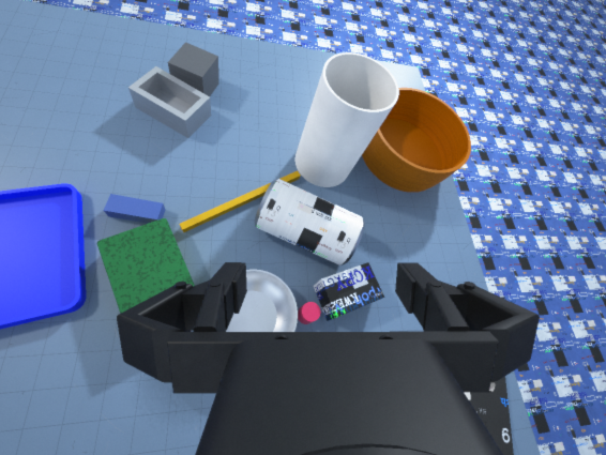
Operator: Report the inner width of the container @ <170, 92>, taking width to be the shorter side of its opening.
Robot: around 0.04 meters
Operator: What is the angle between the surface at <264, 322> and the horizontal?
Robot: around 0°
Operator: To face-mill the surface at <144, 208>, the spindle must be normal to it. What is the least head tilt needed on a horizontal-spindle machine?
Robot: around 90°
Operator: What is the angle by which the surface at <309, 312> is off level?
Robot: around 1°
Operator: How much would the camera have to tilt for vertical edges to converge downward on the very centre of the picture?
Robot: around 26°
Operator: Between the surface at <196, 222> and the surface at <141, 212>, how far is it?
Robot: around 0.06 meters
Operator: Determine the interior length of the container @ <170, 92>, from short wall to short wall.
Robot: around 0.07 meters
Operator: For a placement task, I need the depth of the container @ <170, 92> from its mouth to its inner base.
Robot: around 0.03 meters
